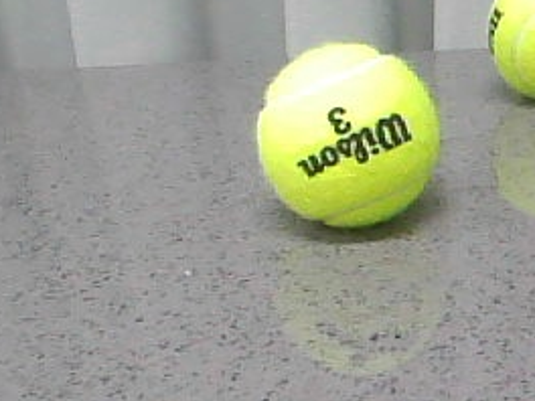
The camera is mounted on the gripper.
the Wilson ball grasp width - 0.065 meters
